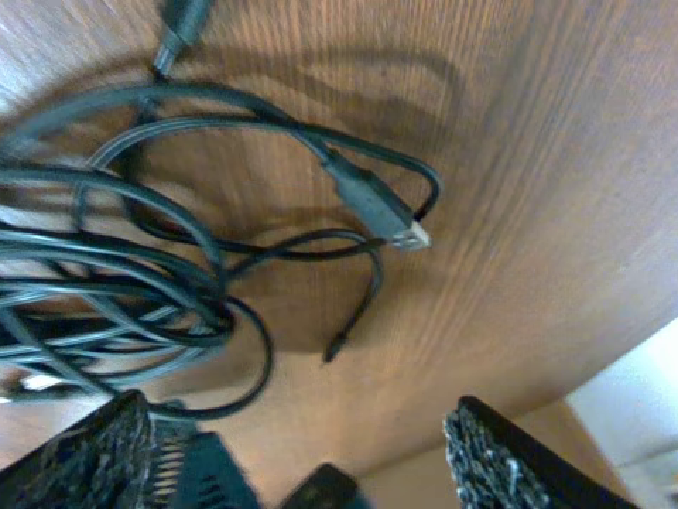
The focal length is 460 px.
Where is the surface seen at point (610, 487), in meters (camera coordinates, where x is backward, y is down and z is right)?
(-0.873, 0.430, 0.502)

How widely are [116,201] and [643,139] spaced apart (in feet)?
0.74

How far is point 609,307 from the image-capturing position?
0.46 m

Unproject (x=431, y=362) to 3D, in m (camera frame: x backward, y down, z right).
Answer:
(-0.387, 0.090, 0.076)

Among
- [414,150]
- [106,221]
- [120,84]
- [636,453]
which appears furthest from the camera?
[636,453]

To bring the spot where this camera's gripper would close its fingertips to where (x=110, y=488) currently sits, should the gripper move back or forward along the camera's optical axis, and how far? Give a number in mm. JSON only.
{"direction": "back", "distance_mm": 20}

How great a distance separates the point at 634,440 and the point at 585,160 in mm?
795

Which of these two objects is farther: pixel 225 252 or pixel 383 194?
pixel 225 252

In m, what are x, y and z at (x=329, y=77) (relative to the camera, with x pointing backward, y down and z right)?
(-0.125, -0.048, -0.003)

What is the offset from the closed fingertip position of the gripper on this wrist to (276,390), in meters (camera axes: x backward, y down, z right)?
(-0.214, 0.059, -0.036)

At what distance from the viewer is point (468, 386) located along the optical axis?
1.697 ft

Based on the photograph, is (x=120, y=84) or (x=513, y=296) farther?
(x=513, y=296)

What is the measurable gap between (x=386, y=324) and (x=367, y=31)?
195 millimetres

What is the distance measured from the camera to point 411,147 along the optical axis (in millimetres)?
162

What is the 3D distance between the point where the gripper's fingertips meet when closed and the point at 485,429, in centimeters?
3.5

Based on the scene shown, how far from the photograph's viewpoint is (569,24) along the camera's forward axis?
0.14 m

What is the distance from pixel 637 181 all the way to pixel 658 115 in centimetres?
5.4

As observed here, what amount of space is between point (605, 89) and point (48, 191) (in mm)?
192

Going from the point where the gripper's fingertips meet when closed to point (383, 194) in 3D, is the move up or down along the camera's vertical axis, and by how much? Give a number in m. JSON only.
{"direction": "up", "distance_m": 0.053}

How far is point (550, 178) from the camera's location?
0.21 m

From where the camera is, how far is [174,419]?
0.23 m

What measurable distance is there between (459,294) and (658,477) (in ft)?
2.40

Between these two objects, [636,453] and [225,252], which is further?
[636,453]

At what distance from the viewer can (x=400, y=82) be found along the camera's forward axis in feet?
0.45

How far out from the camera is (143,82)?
106 mm

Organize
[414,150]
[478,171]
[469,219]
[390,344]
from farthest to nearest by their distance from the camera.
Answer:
[390,344] → [469,219] → [478,171] → [414,150]

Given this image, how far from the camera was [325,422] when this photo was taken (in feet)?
1.38
